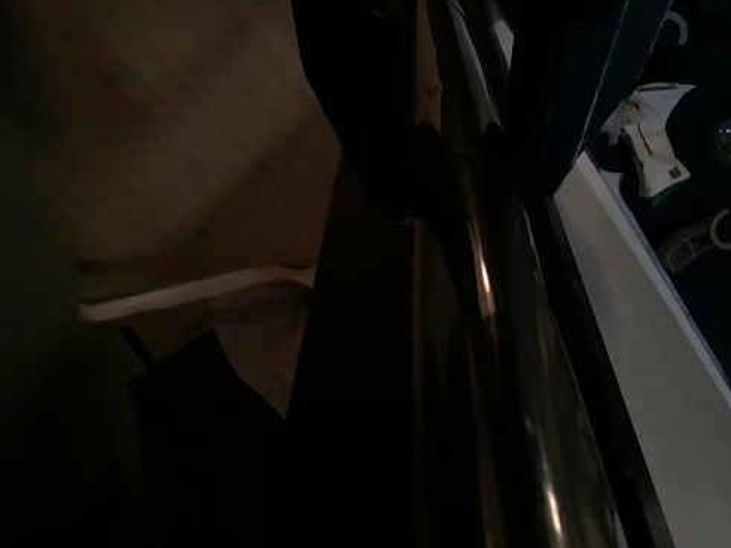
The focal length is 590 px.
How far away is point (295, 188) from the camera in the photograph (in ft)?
3.137

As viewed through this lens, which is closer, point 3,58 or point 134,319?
point 3,58

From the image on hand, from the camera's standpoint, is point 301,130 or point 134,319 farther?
point 134,319

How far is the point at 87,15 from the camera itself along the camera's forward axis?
0.847 metres

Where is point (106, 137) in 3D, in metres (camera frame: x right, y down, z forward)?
(-0.383, -0.204, 0.926)

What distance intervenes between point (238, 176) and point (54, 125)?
0.893ft

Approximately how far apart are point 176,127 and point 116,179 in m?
0.138

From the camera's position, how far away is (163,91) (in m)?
0.885

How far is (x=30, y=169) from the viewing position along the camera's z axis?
3.152 feet

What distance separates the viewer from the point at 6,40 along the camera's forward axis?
2.843 feet

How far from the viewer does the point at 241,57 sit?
85.3 centimetres

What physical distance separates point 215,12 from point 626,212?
66.3cm

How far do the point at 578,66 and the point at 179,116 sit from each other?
2.973ft

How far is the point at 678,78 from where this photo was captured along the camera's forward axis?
79.6 cm

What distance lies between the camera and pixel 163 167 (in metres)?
0.948

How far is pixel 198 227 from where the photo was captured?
3.311ft

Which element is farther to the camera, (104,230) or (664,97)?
(104,230)

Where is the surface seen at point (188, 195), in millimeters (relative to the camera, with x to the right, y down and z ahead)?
(-278, -125, 975)

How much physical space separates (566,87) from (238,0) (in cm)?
84.5

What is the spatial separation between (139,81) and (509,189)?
0.907 meters

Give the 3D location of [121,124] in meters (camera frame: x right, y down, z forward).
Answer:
(-0.357, -0.221, 0.914)
